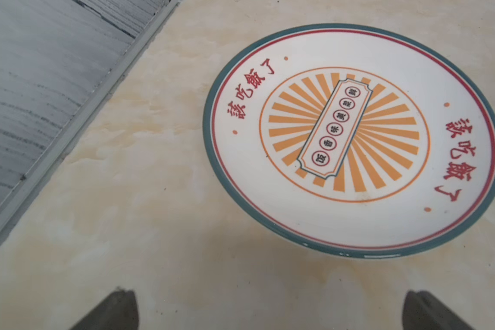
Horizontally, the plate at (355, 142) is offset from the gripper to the right.
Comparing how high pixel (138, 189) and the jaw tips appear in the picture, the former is higher.
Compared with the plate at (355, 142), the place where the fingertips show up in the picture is lower.
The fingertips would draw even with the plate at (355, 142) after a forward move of 111 millimetres.
